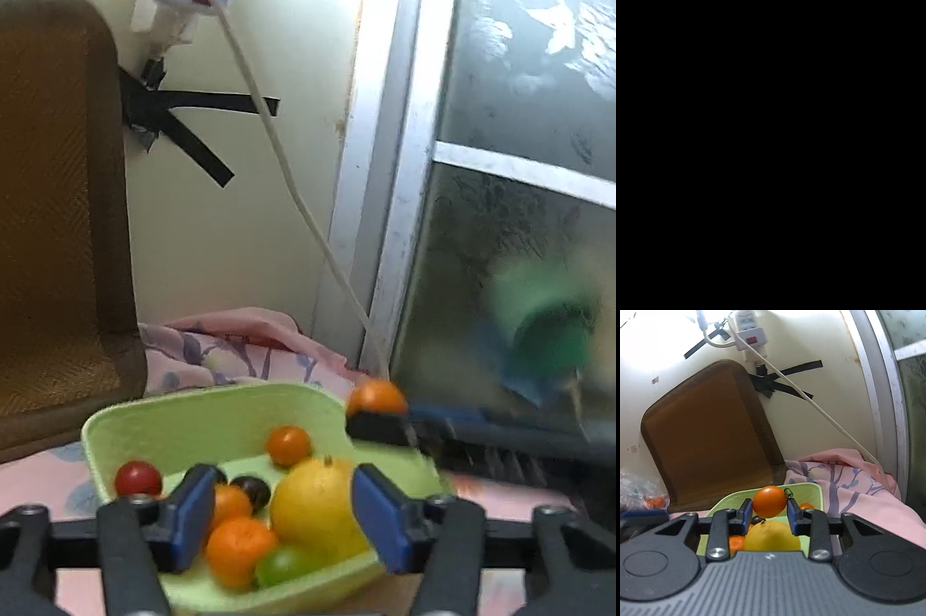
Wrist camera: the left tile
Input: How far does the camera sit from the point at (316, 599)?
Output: approx. 0.205 m
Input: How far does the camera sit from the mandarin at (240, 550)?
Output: approx. 0.226 m
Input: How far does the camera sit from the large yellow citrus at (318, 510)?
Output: approx. 0.236 m
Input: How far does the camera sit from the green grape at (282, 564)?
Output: approx. 0.215 m
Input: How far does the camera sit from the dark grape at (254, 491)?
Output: approx. 0.284 m
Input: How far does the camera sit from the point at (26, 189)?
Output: approx. 0.335 m
